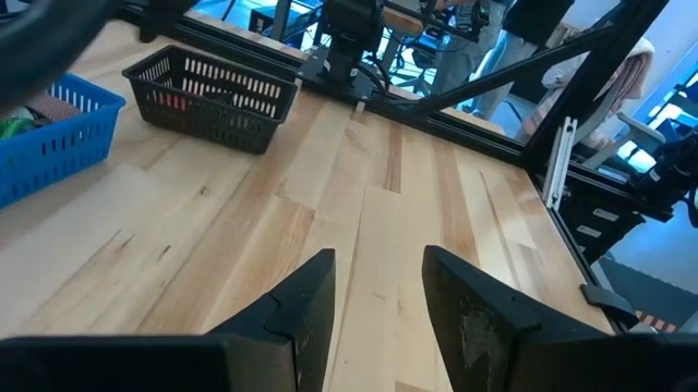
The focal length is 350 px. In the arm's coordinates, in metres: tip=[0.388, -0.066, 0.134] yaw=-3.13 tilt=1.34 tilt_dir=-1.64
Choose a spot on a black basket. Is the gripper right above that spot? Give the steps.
Black basket: at (221, 87)
Going straight down, the gripper lands: below the image
Gap right in the image ≈ -0.142 m
Gap up in the image ≈ 0.350 m
Image right, in the arm's axes = (cos(yaw), sin(yaw)) = (cos(-3.13), sin(-3.13)) = (-1.000, -0.012)
Image up, in the arm's axes = (-sin(yaw), cos(yaw)) = (0.012, -1.000)
Move = gap right * image right + gap up * image up = -0.142 * (-1.000, -0.012) + 0.350 * (0.012, -1.000) = (0.146, -0.348) m
New position = tip + move = (0.388, -0.066) + (0.146, -0.348) = (0.534, -0.414) m
Length of the move = sqrt(0.146^2 + (-0.348)^2) = 0.377 m
Lined up (within 0.02 m)? 0.377 >= 0.02, so no
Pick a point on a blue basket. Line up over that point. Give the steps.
Blue basket: at (51, 151)
Going straight down, the gripper lands: below the image
Gap right in the image ≈ -0.195 m
Gap up in the image ≈ 0.138 m
Image right, in the arm's axes = (cos(yaw), sin(yaw)) = (cos(-3.13), sin(-3.13)) = (-1.000, -0.012)
Image up, in the arm's axes = (-sin(yaw), cos(yaw)) = (0.012, -1.000)
Move = gap right * image right + gap up * image up = -0.195 * (-1.000, -0.012) + 0.138 * (0.012, -1.000) = (0.197, -0.136) m
New position = tip + move = (0.388, -0.066) + (0.197, -0.136) = (0.585, -0.202) m
Length of the move = sqrt(0.197^2 + (-0.136)^2) = 0.239 m
Lined up before the move (within 0.02 m)? 0.239 >= 0.02, so no
